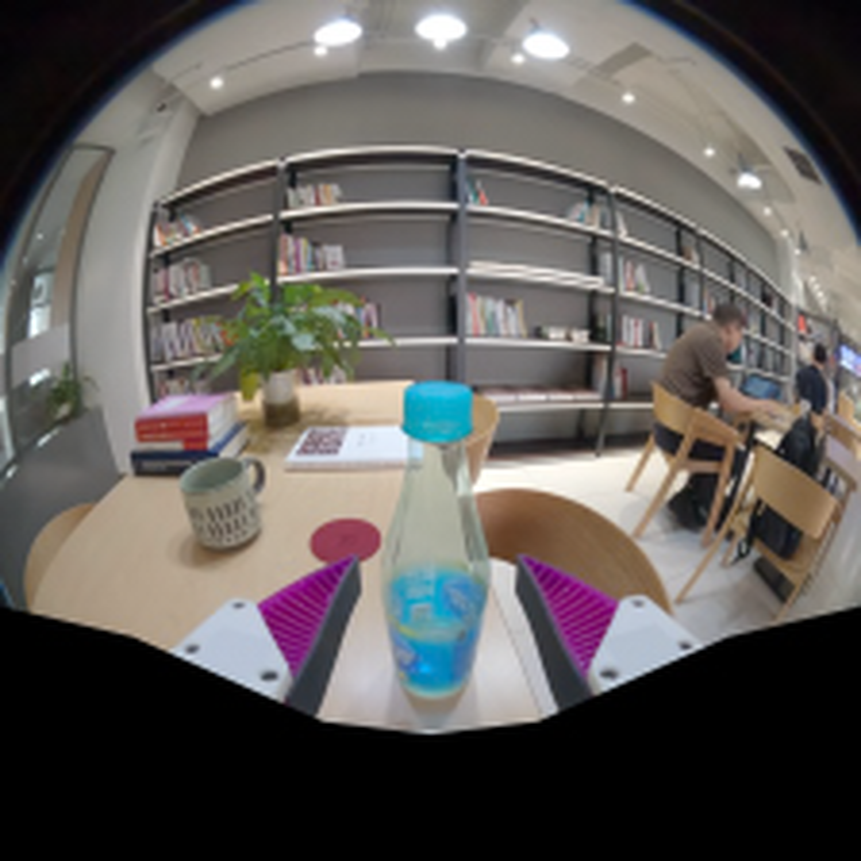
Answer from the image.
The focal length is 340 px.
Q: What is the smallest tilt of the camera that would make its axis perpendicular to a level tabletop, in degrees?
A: 69
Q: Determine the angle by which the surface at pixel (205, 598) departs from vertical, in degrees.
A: 90
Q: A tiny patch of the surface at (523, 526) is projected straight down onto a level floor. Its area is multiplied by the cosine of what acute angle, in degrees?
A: 79
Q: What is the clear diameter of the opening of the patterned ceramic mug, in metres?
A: 0.088
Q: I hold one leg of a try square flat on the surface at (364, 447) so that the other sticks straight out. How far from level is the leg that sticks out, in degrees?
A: 88
